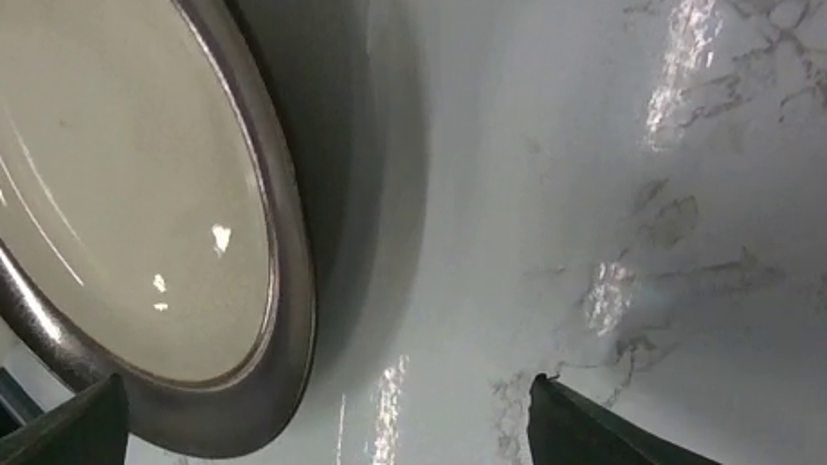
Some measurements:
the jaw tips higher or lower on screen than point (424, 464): higher
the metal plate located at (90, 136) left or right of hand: left
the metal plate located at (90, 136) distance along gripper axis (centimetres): 12.4
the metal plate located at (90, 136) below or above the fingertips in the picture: above
